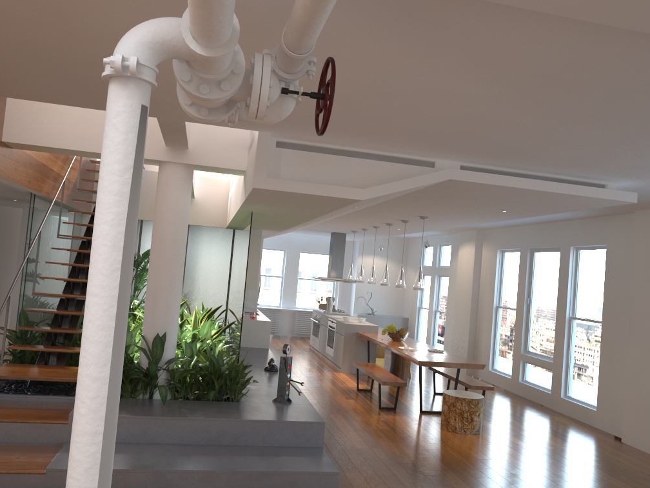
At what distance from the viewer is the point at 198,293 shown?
31.7 ft

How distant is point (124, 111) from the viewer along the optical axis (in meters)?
1.45

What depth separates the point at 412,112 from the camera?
3581mm

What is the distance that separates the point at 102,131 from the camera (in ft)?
17.2

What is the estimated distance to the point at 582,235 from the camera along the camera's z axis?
25.9 ft

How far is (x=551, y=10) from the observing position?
196 centimetres

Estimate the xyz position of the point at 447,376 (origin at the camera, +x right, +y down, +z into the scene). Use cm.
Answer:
(172, 186, 805)

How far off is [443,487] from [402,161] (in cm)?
272

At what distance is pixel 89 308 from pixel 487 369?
31.3 feet

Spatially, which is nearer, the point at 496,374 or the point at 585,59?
the point at 585,59

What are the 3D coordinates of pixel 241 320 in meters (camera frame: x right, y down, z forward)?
(-0.91, 0.84, 6.26)

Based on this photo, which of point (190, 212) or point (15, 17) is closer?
point (15, 17)

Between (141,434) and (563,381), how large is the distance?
19.4ft

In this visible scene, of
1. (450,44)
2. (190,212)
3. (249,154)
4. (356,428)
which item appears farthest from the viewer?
(190,212)

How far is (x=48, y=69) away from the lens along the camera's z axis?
335 cm

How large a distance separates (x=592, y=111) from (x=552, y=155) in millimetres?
1136

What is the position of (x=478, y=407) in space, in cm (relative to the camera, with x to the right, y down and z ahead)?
(173, 184, 644)

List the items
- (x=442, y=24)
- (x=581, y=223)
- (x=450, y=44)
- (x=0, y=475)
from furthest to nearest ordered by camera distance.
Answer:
(x=581, y=223) → (x=0, y=475) → (x=450, y=44) → (x=442, y=24)

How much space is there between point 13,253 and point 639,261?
9.04 metres

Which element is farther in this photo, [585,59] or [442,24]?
[585,59]

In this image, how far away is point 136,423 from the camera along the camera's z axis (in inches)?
183

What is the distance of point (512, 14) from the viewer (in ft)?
7.18

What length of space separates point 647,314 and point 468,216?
7.50 ft
